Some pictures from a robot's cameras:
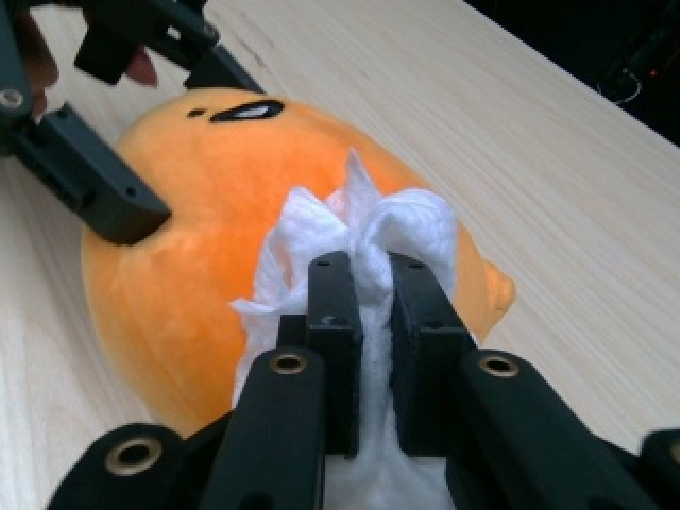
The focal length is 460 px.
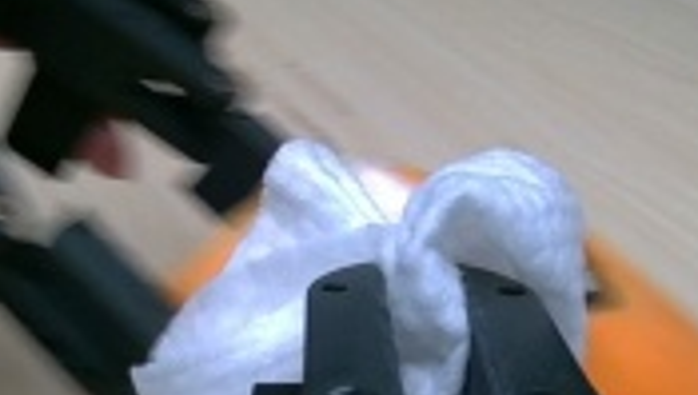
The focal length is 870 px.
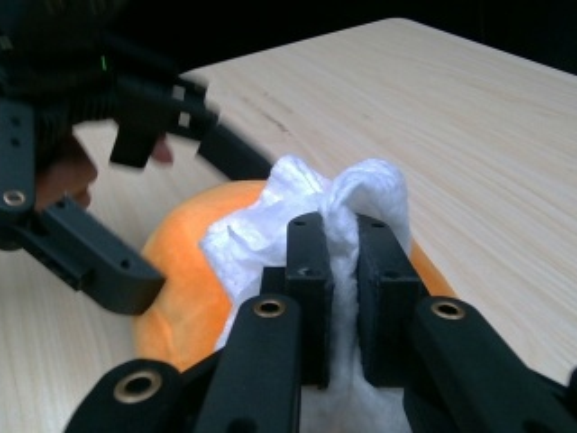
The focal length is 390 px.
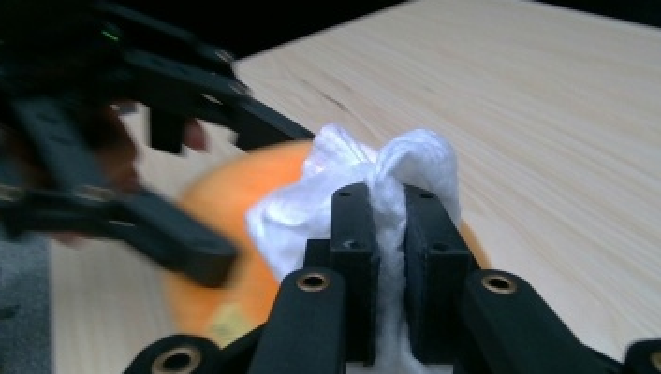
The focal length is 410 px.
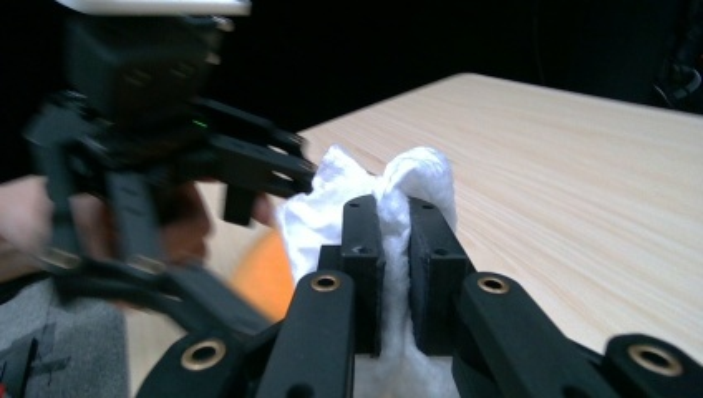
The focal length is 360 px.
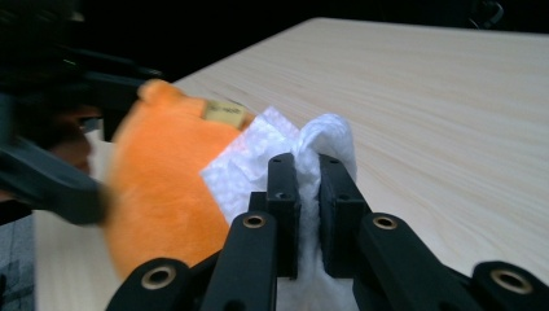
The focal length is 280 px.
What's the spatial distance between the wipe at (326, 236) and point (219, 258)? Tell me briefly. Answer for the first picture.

The 3D distance between the wipe at (326, 236) and point (219, 258) comes to 2.6cm.

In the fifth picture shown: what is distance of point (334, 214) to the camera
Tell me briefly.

The range from the camera to point (334, 214) is 10.7cm.

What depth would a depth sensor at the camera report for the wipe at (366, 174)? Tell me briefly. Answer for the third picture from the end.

Along the camera's viewing axis, the wipe at (366, 174) is 10.1cm out.

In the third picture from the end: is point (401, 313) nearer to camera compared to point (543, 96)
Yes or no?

yes

